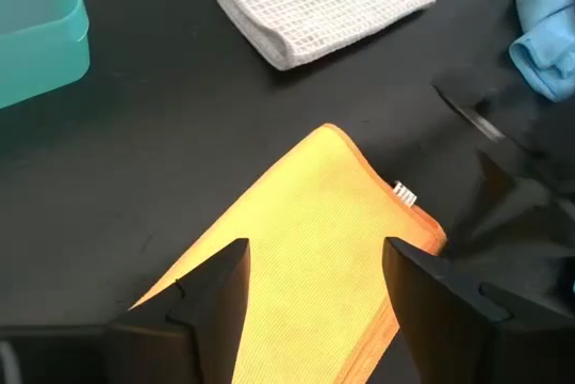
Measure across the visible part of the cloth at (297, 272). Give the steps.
Actual size ≈ 15.8 cm
Edge pixels: (230, 207), (381, 353)
Size in the image = sqrt((381 - 230)^2 + (353 - 207)^2) = 210 px
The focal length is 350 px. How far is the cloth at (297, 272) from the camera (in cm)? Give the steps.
Depth = focal length * actual size / size in the image = 350 * 15.8 / 210 = 26.3 cm
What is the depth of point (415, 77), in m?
0.335
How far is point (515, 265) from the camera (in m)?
0.321
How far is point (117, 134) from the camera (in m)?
0.238
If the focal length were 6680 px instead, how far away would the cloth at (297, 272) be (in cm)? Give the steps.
Depth = focal length * actual size / size in the image = 6680 * 15.8 / 210 = 502.6 cm
